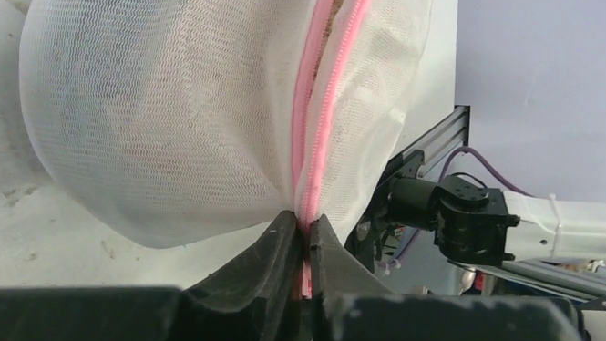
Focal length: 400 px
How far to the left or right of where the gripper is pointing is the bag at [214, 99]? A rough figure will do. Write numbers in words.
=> Left three centimetres
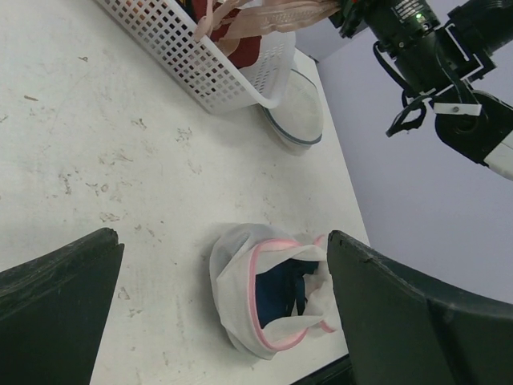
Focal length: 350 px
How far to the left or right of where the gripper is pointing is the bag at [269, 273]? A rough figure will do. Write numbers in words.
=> Right five centimetres
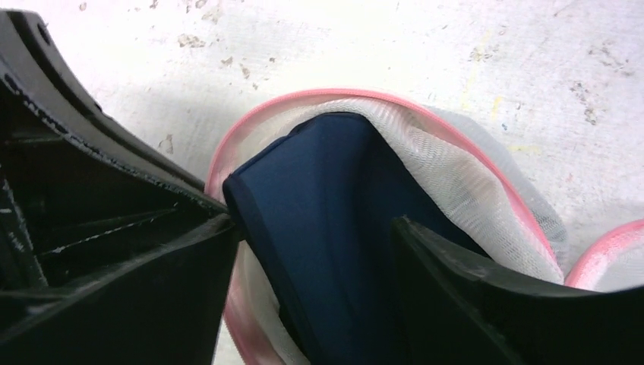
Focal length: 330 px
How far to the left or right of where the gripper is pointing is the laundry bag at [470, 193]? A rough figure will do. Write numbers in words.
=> Right six centimetres
